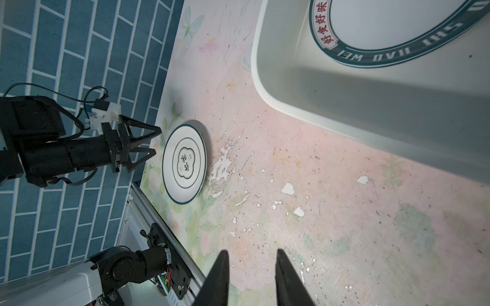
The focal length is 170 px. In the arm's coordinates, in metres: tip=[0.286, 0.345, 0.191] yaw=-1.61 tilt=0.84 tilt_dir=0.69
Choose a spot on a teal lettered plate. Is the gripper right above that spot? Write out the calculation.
Teal lettered plate: at (397, 26)
Spot straight below the gripper: (325, 211)
Gap right in the picture ≈ 0.089 m
Gap up in the picture ≈ 0.194 m
Picture right, in the arm's axes = (cos(yaw), sin(yaw)) = (cos(-1.61), sin(-1.61)) = (-0.039, -0.999)
Picture up, in the arm's axes = (-sin(yaw), cos(yaw)) = (0.999, -0.039)
Move = gap right × picture right + gap up × picture up = 0.089 × (-0.039, -0.999) + 0.194 × (0.999, -0.039) = (0.190, -0.096) m
Target = tip + move = (0.286, 0.345) + (0.190, -0.096) = (0.476, 0.249) m
Distance to move = √(0.190² + (-0.096)²) = 0.213 m
Lined up (within 0.02 m)? 0.213 ≥ 0.02, so no
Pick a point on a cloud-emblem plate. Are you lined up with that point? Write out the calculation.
Cloud-emblem plate: at (184, 164)
Spot straight below the gripper: (325, 211)
Gap right in the picture ≈ -0.318 m
Gap up in the picture ≈ 0.075 m
Picture right, in the arm's axes = (cos(yaw), sin(yaw)) = (cos(-1.61), sin(-1.61)) = (-0.039, -0.999)
Picture up, in the arm's axes = (-sin(yaw), cos(yaw)) = (0.999, -0.039)
Move = gap right × picture right + gap up × picture up = -0.318 × (-0.039, -0.999) + 0.075 × (0.999, -0.039) = (0.087, 0.315) m
Target = tip + move = (0.286, 0.345) + (0.087, 0.315) = (0.373, 0.660) m
Distance to move = √(0.087² + 0.315²) = 0.327 m
Lined up (within 0.02 m)? 0.327 ≥ 0.02, so no
